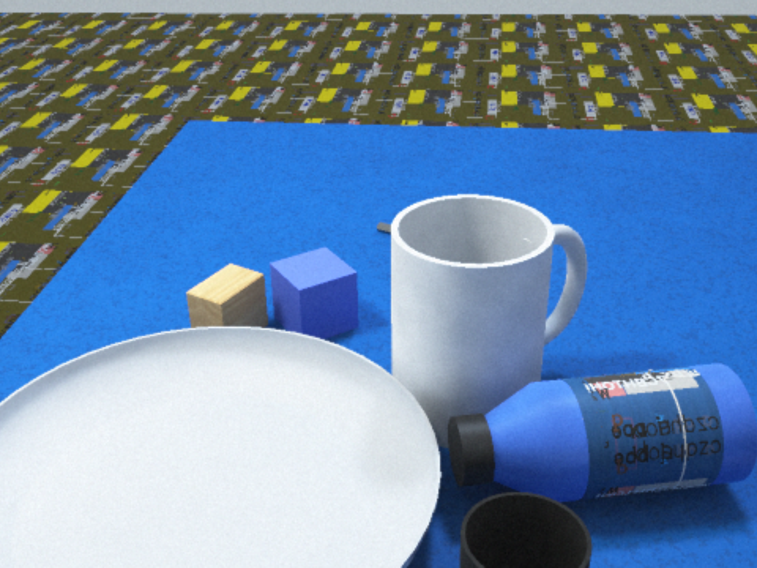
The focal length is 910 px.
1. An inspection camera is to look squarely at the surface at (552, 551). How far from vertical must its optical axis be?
Roughly 89 deg
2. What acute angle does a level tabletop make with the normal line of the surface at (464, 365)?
Roughly 0 deg
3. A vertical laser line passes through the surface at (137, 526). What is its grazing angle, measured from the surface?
Roughly 90 deg
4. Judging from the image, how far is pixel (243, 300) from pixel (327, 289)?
Roughly 0.05m
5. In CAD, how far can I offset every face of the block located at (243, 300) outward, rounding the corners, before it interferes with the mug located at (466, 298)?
Roughly 0.09m
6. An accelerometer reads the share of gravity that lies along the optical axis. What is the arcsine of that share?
Roughly 30 deg
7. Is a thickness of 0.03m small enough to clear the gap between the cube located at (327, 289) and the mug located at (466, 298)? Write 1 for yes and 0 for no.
1
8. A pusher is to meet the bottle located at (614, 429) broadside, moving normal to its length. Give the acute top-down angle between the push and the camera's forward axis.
Roughly 9 deg
